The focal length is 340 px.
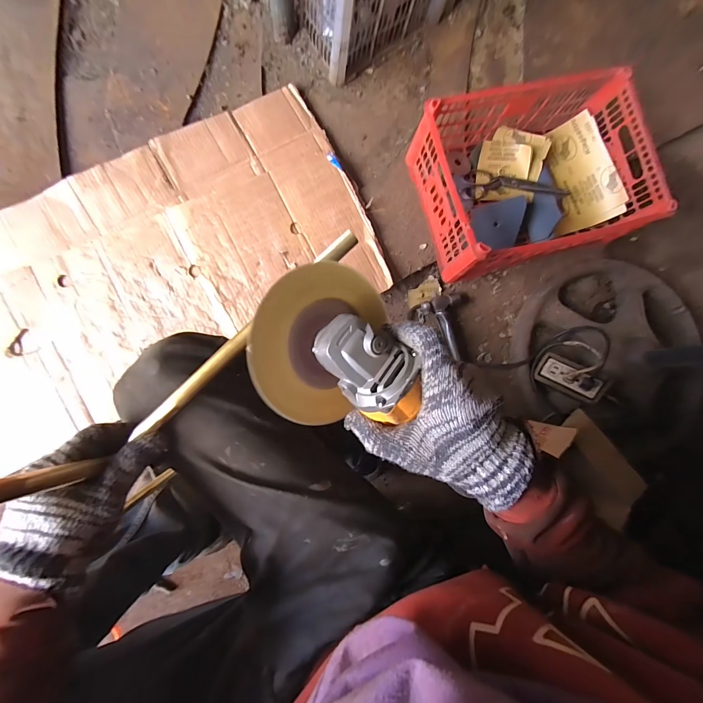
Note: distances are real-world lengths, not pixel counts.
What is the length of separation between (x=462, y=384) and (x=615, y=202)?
2.428 feet

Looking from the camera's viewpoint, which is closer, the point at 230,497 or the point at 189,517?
the point at 230,497

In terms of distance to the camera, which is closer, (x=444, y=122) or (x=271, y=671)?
(x=271, y=671)

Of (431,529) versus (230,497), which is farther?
(431,529)

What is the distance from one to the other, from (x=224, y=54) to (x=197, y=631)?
38.72 inches

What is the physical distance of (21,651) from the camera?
9.36 inches

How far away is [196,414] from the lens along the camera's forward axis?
32.3 centimetres

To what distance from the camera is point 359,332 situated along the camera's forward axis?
0.278 m

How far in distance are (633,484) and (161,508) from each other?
81.9 cm

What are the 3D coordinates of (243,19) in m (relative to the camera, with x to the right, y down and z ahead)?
(-0.227, -0.696, 0.706)

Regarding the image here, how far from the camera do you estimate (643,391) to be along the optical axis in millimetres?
711

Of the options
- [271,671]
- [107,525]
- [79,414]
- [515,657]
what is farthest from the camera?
[79,414]

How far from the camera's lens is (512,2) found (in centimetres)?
77.6

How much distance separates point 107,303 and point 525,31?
111.2 centimetres

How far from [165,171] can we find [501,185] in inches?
27.53

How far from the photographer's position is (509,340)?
2.520ft

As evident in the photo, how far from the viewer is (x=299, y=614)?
336 mm

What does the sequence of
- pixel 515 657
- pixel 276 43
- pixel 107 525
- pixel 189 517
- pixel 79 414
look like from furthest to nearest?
pixel 276 43, pixel 79 414, pixel 189 517, pixel 107 525, pixel 515 657

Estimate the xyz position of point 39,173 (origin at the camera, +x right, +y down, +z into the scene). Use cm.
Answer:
(-59.5, -34.1, 64.3)

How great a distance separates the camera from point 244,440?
0.329 metres

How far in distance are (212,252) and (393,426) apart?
21.60 inches

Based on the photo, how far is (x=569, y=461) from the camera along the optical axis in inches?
24.90

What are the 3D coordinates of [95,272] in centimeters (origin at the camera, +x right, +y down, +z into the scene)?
(-47.8, -14.8, 62.9)
